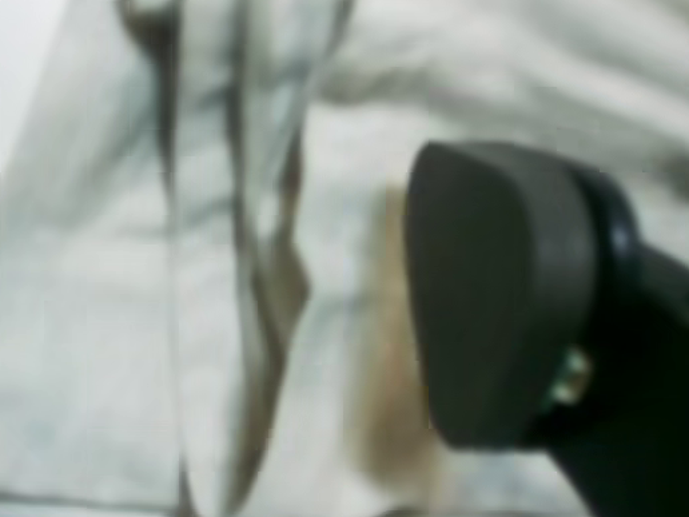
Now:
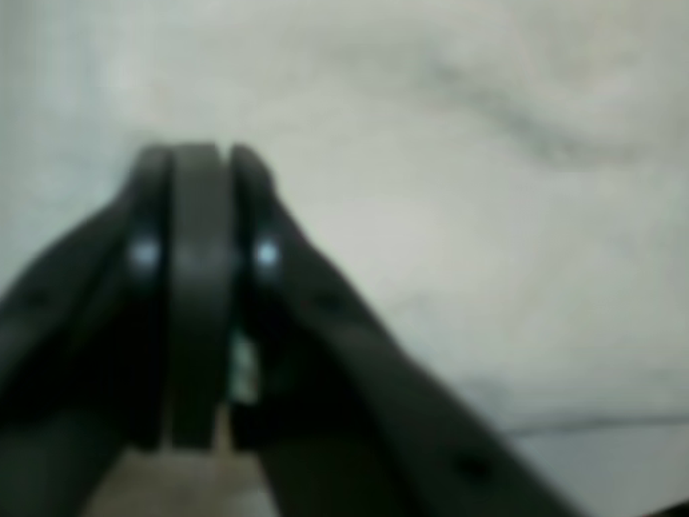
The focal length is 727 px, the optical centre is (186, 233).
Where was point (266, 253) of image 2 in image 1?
on the gripper
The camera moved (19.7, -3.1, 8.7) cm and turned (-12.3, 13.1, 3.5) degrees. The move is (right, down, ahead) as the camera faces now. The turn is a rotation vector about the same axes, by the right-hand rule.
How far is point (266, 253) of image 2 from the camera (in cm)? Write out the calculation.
In image 1: it moves with the camera, so can't triangulate
Estimated depth ≈ 9.6 cm
